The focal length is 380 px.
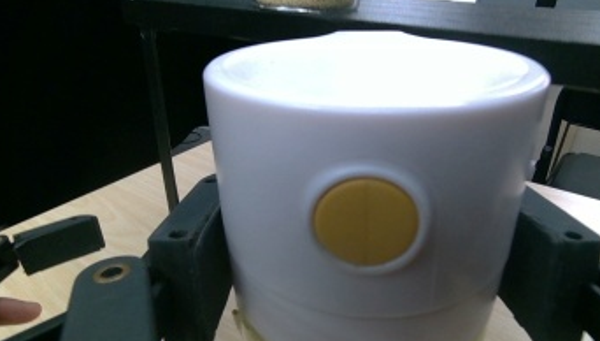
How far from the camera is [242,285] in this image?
0.08 m

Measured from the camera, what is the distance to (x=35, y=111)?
1140 mm

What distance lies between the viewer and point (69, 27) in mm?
1140

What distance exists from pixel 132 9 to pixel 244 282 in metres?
0.23

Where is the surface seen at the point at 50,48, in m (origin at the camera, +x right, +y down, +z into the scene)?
(-0.707, -0.346, 1.119)

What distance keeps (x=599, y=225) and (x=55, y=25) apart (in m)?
1.33

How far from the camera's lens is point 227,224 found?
7.4 centimetres

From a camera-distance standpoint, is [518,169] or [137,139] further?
[137,139]

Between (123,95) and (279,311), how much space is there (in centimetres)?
142.5

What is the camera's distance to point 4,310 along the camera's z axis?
0.21m

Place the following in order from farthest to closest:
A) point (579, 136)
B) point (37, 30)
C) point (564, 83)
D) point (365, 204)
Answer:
point (579, 136) > point (37, 30) > point (564, 83) > point (365, 204)

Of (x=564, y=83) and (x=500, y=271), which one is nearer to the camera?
(x=500, y=271)

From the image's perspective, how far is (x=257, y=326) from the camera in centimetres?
7.6

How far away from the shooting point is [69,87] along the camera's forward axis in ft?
3.91

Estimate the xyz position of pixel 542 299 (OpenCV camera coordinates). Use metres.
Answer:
(0.046, 0.024, 0.069)

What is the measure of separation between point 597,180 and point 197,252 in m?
1.12

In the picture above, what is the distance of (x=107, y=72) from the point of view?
4.165 feet
